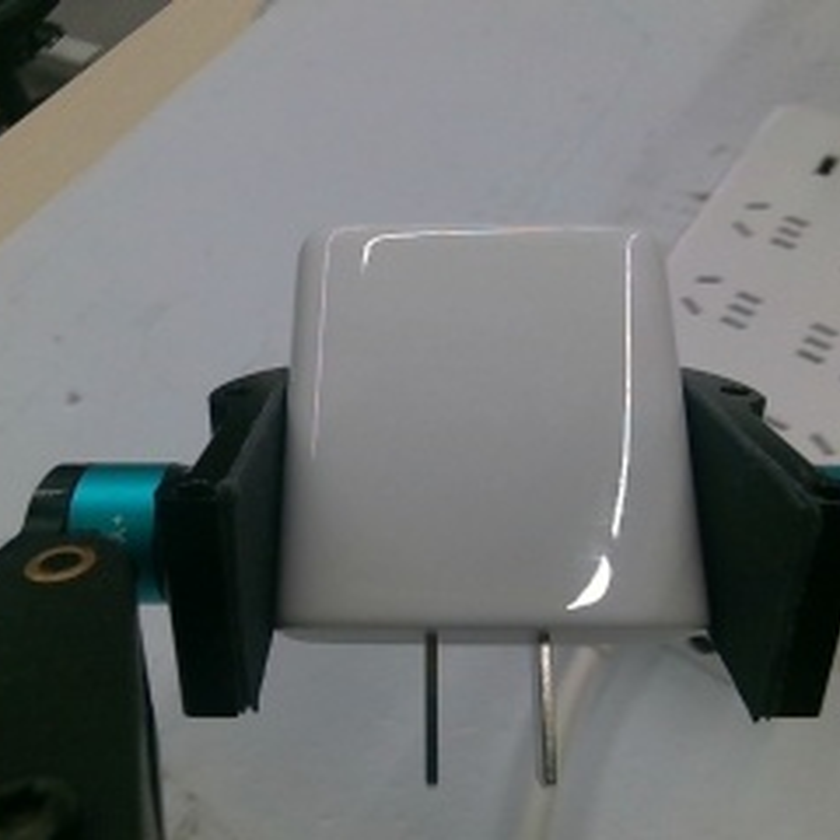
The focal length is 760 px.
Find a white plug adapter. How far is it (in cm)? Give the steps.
Position in the image: (495, 519)
Opposite edges: (493, 229), (493, 638)
Apparent size = 638 − 229 = 409 px
True size ≈ 5.1 cm
Distance from the camera = focal length × true size / apparent size = 760 × 5.1 / 409 = 9.5 cm
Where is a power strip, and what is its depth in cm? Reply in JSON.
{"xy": [824, 253], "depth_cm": 25.8}
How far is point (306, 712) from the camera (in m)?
0.218
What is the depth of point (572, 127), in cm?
34.9
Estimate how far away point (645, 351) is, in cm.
9.3
